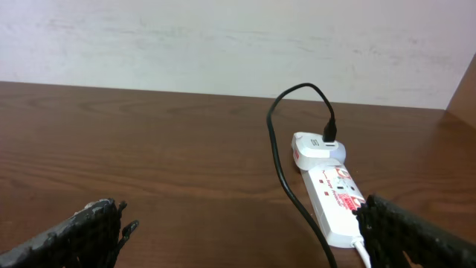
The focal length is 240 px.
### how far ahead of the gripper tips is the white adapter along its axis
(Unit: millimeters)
176 mm

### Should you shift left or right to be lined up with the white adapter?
right

